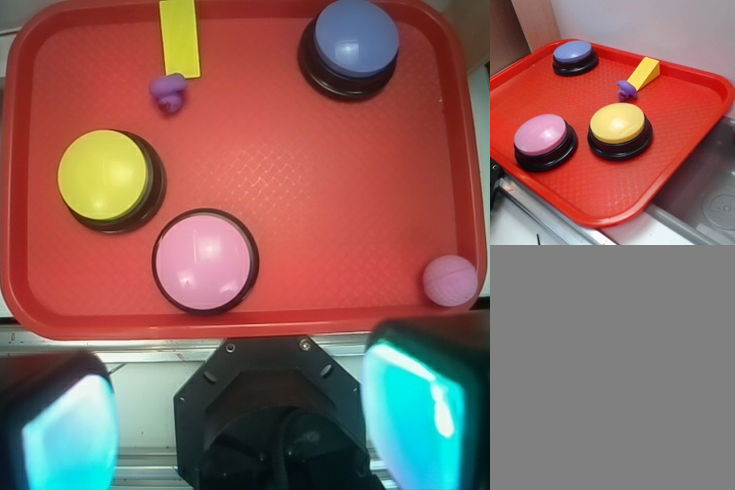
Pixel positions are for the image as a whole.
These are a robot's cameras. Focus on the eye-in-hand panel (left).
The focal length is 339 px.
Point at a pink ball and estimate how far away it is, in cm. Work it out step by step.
Position in the image: (450, 281)
Edges: (450, 255), (450, 307)
Apparent size = 307 - 255 = 52 px
Physical size ≈ 4.4 cm
Depth = focal length × physical size / apparent size = 339 × 4.4 / 52 = 28.7 cm
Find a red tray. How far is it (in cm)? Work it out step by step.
Position in the image: (239, 142)
Edges: (1, 170), (478, 170)
Apparent size = 478 - 1 = 477 px
Physical size ≈ 43.7 cm
Depth = focal length × physical size / apparent size = 339 × 43.7 / 477 = 31.1 cm
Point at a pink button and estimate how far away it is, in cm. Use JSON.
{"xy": [206, 262], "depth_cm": 26.4}
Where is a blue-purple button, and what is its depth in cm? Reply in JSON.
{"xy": [352, 42], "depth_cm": 28.1}
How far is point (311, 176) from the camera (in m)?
0.309
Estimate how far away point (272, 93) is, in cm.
31.4
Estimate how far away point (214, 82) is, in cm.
31.6
